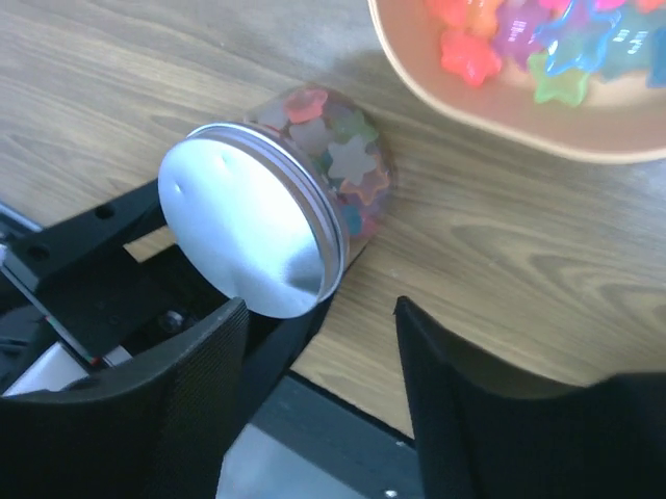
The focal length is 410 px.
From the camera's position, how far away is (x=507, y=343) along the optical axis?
8.28 inches

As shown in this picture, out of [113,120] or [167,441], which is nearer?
[167,441]

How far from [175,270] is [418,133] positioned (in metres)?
0.153

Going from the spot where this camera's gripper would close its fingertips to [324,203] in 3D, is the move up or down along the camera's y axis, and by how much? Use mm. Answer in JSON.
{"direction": "up", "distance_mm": 36}

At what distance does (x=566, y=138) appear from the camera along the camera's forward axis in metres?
0.111

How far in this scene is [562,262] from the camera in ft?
0.563

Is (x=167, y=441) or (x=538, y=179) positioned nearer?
(x=167, y=441)

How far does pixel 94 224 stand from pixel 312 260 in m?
0.114

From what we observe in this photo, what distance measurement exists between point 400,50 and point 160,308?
0.164 metres

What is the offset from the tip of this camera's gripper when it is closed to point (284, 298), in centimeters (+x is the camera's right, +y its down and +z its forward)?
(-1.5, -0.1, 1.6)

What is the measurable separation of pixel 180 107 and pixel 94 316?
12.2cm

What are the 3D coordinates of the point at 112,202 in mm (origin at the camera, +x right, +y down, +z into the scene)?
(-106, -24, 194)

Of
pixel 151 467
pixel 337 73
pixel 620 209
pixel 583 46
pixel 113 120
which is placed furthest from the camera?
pixel 113 120

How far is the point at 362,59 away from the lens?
16.5 centimetres

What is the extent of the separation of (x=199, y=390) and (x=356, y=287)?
0.504 ft

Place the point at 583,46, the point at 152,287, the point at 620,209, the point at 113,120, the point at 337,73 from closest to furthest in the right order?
the point at 583,46 → the point at 620,209 → the point at 337,73 → the point at 152,287 → the point at 113,120

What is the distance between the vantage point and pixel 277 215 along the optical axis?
0.467 ft

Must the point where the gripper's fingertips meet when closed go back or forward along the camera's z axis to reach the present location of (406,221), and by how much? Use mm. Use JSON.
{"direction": "forward", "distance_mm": 50}

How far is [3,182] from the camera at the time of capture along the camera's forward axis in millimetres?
412

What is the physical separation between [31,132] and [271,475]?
422 millimetres

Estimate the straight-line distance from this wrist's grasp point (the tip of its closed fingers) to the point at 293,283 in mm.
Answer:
15

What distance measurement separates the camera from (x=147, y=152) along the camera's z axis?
268 millimetres

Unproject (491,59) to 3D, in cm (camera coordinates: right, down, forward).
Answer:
(5.0, -6.2, 13.0)

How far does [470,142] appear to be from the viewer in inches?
6.41

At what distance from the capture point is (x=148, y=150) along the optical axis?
0.871 feet

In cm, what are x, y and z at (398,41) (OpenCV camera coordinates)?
(1.8, -6.1, 11.7)
